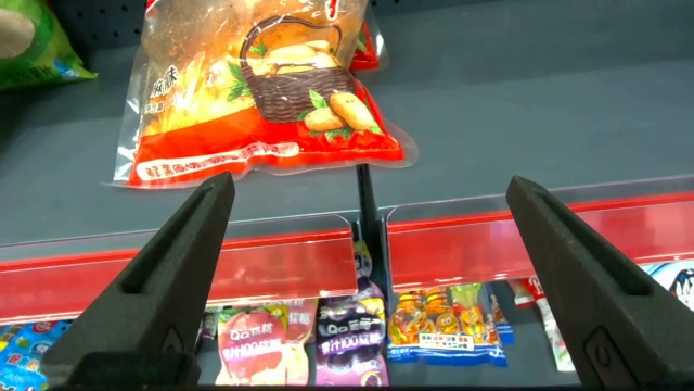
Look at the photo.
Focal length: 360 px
Q1. How far is the surface at (624,322) from me, looking through this camera, in centimeters?
A1. around 7 cm

Q2. From the camera, how far is the surface at (48,286), in centimeters?
A2. around 21 cm

Q3. The surface at (659,362) — depth, in centimeters?
A3. around 6 cm

